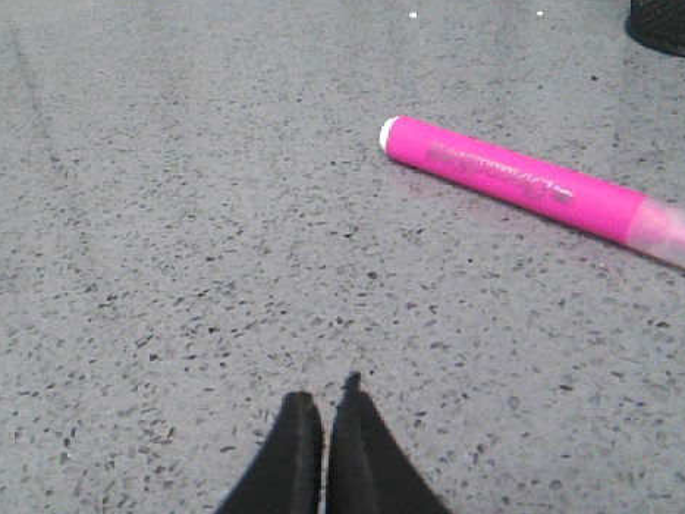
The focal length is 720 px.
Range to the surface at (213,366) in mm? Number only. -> 188
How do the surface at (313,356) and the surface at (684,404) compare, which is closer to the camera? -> surface at (684,404)
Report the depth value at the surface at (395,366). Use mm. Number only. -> 180
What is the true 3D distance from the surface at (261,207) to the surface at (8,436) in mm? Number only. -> 109
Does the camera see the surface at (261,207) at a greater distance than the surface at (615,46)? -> No
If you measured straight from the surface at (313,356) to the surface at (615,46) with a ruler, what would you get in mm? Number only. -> 220
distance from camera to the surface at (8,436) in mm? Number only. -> 177
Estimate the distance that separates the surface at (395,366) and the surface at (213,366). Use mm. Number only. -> 48
